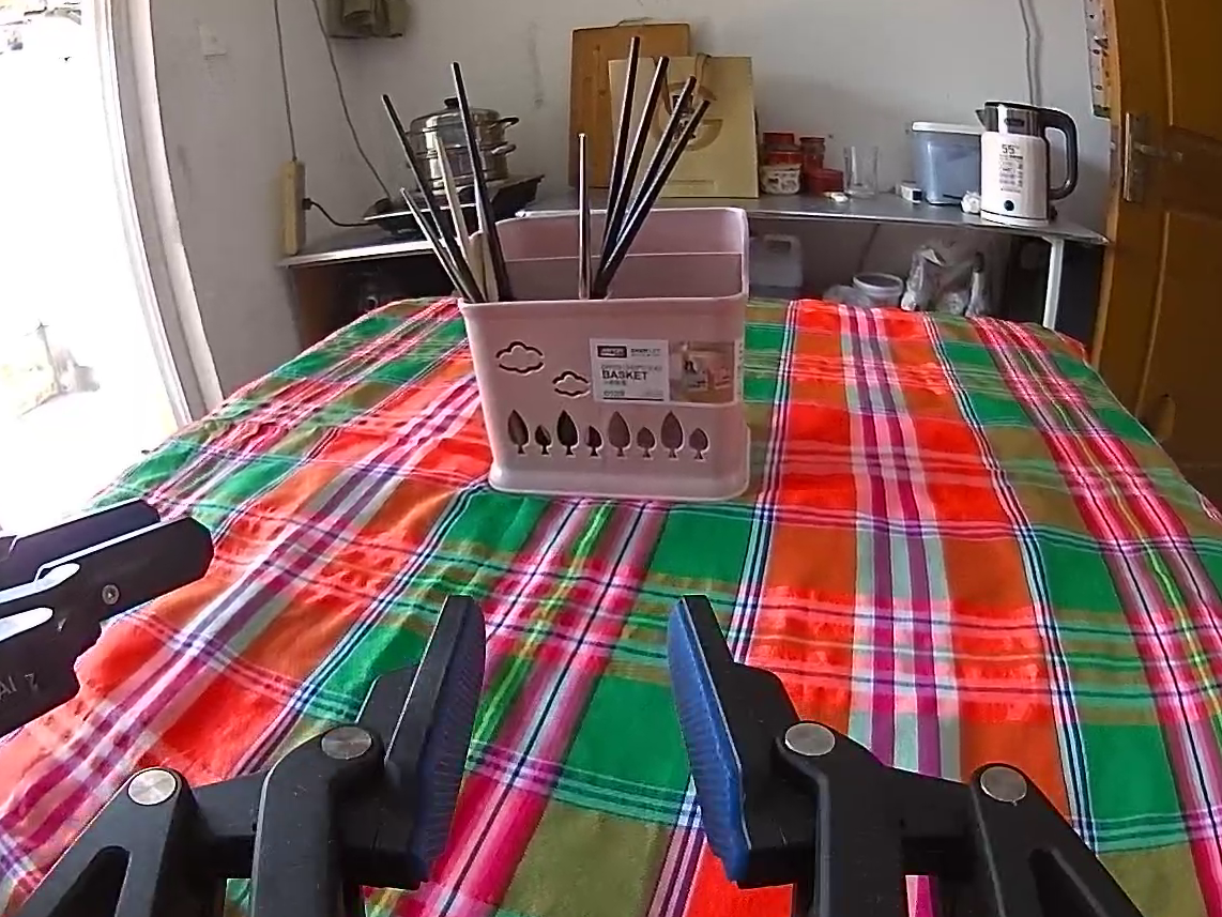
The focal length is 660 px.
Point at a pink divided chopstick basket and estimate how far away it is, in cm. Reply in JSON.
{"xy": [614, 396], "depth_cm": 33.1}
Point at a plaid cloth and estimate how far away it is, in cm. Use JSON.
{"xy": [971, 570], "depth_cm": 25.7}
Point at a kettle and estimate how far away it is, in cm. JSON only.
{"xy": [1018, 194], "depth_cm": 94.4}
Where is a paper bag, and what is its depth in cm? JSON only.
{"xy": [721, 164], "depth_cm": 129.0}
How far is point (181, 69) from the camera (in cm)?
107.8
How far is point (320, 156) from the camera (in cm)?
152.1
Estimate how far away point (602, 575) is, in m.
0.294
